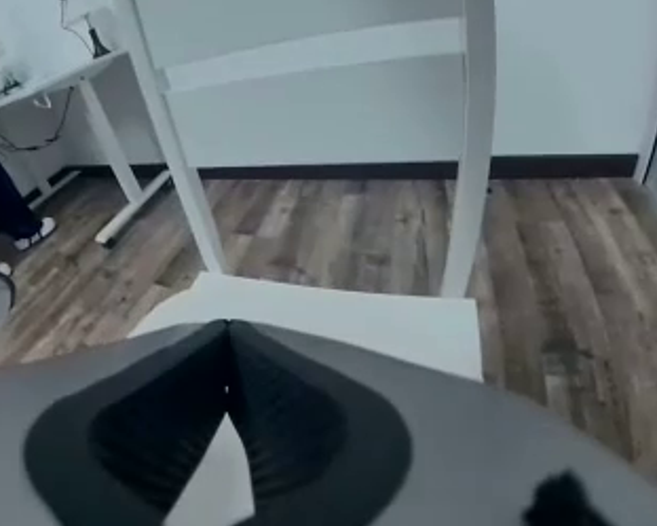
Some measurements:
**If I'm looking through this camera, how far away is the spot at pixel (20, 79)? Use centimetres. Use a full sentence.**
The distance between the lens and the spot at pixel (20, 79) is 124.6 centimetres.

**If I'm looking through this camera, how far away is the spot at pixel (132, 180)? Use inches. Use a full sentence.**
The spot at pixel (132, 180) appears at a camera distance of 52.3 inches.

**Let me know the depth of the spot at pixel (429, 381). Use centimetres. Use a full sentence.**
From the viewpoint of this photo, the spot at pixel (429, 381) is 9.2 centimetres away.

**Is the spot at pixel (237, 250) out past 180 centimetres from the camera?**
no

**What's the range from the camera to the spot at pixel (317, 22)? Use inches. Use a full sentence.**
Along the camera's viewing axis, the spot at pixel (317, 22) is 9.0 inches out.

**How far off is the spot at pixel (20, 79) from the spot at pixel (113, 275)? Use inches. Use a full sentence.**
The estimated distance from the spot at pixel (20, 79) to the spot at pixel (113, 275) is 68.6 inches.

